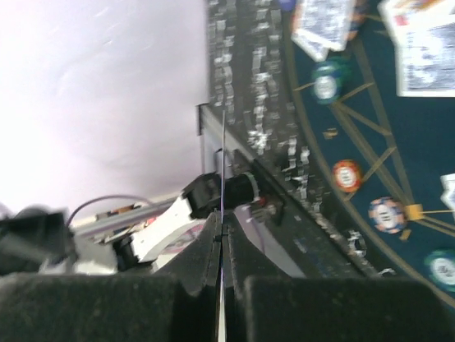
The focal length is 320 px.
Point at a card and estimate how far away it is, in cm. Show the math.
Pixel: (442, 59)
Endpoints: (442, 23), (442, 96)
Apparent size = 96 − 23 = 73 px
True size ≈ 5.9 cm
Depth = focal length × true size / apparent size = 320 × 5.9 / 73 = 25.9 cm
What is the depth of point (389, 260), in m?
0.384
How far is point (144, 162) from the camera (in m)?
0.906
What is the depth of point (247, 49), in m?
0.567
